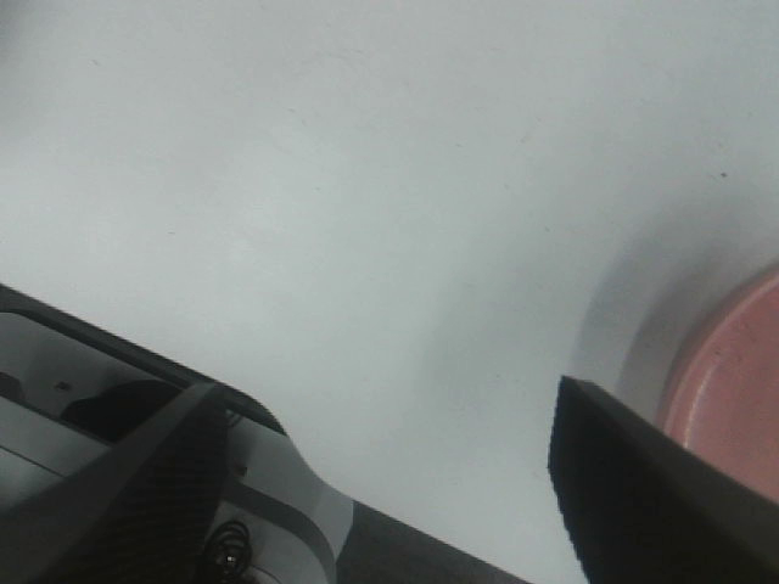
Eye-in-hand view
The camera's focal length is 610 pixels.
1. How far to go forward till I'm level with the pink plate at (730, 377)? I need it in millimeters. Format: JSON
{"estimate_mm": 132}
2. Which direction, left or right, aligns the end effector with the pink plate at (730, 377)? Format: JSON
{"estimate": "right"}
